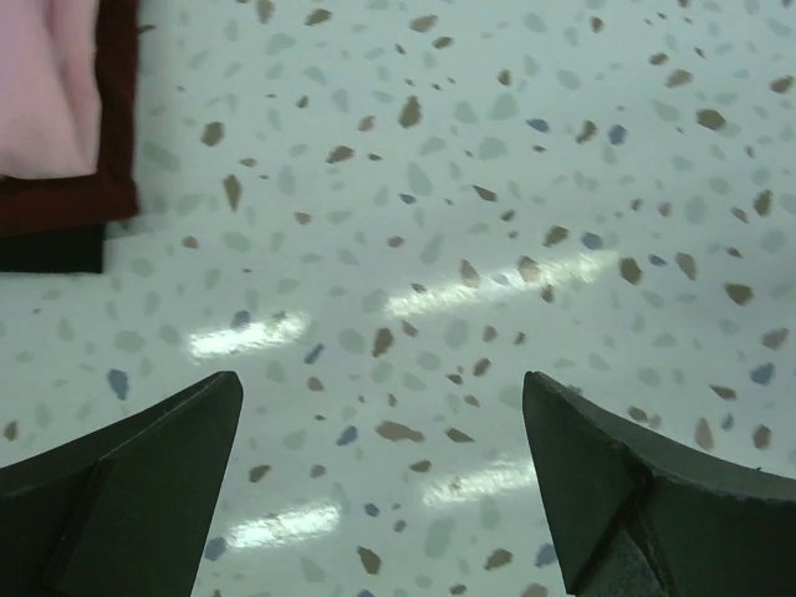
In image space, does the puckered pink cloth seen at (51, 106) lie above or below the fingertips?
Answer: Above.
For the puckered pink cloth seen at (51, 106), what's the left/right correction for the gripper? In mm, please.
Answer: 181mm to the left.
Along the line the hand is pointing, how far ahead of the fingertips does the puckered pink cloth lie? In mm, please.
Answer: Roughly 171mm.
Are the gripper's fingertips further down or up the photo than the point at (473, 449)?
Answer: Up.
